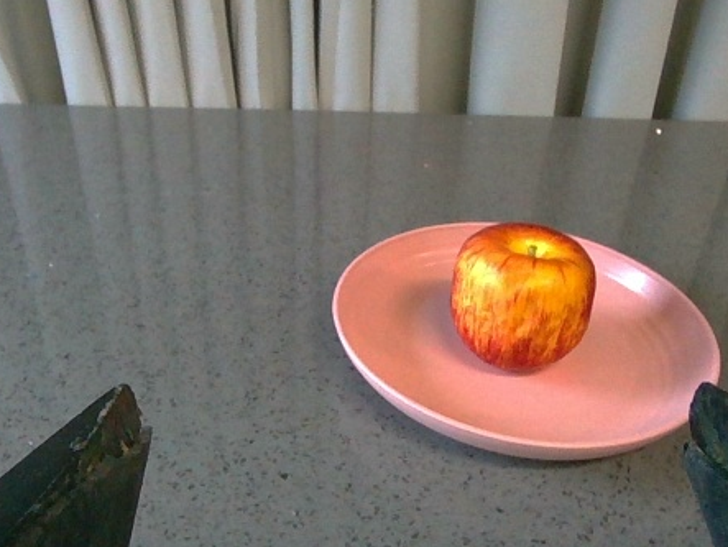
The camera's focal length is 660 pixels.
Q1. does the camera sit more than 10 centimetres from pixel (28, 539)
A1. no

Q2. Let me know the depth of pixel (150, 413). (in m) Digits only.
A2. 0.310

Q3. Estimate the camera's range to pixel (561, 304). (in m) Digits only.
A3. 0.305

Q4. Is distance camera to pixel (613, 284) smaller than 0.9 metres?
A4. yes

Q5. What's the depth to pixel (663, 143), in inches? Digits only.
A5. 26.4

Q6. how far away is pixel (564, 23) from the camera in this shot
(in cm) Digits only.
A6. 67.8

